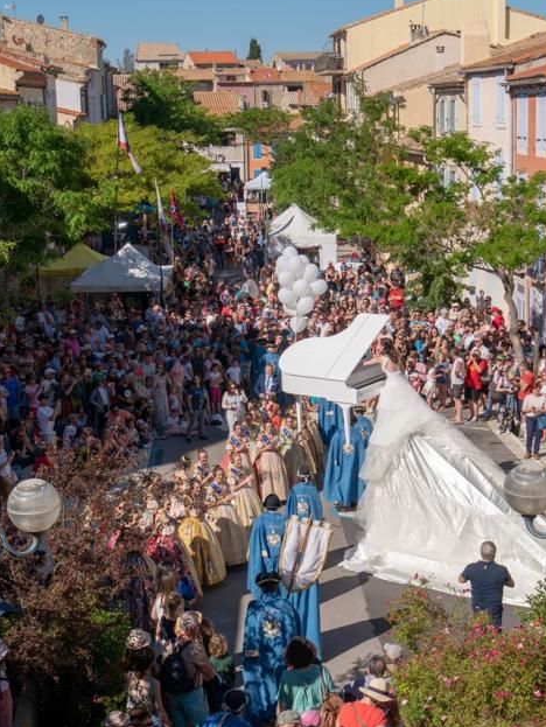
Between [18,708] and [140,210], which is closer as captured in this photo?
[18,708]

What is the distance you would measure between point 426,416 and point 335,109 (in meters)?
33.6

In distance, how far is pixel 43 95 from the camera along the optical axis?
4460cm

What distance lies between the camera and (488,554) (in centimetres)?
1117

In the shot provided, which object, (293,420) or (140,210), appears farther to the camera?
(140,210)

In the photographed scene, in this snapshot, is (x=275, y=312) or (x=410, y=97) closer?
(x=275, y=312)

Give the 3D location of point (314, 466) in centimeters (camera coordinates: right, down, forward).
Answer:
(60, 148, 1786)

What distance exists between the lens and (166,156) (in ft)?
144

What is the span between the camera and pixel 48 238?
28688 mm

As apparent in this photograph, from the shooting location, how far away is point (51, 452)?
1241 cm

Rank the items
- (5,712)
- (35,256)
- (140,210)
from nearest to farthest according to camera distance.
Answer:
(5,712)
(35,256)
(140,210)

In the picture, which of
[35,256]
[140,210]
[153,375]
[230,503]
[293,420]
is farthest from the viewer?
[140,210]

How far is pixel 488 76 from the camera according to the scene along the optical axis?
3603 cm

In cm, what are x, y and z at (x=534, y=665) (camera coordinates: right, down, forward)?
(187, 216, 889)

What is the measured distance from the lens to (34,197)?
27.8 metres

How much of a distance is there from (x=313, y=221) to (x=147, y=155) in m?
6.31

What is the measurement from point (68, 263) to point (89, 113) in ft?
102

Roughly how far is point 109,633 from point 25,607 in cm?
75

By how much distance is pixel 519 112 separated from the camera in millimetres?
32542

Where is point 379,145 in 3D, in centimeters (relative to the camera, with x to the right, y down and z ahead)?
(370, -757, 4293)

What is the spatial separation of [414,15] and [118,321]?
33.8 metres

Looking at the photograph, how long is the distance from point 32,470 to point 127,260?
1403 centimetres

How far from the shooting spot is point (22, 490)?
27.3 ft
